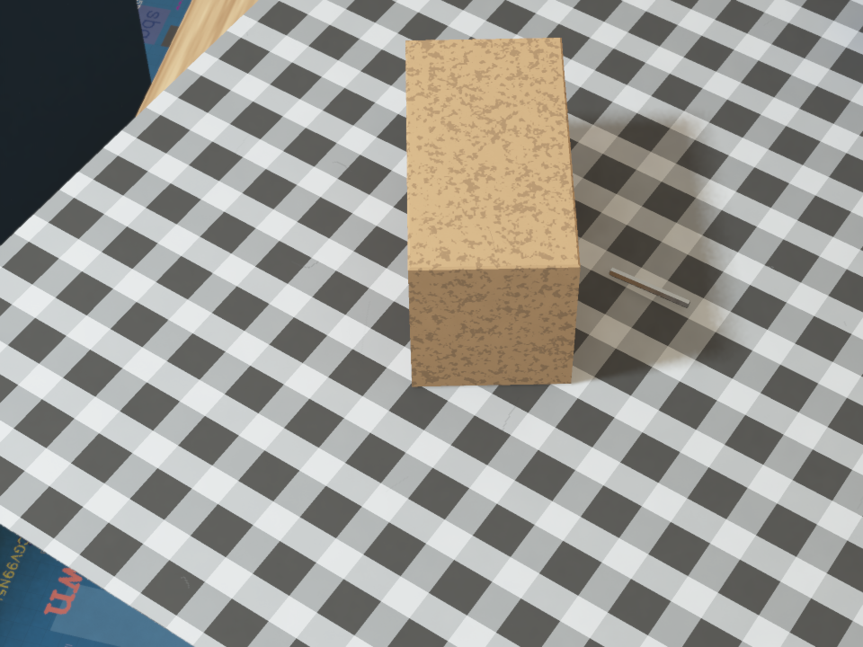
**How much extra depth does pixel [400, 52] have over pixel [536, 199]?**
About 15.5 centimetres

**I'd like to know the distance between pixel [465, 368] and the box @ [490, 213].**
About 6.9 centimetres

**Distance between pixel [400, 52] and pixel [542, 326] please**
About 20.1 centimetres

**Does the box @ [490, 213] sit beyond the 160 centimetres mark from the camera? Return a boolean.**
False

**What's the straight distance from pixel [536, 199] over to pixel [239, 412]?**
About 14.5 centimetres

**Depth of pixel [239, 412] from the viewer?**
About 75.3 centimetres

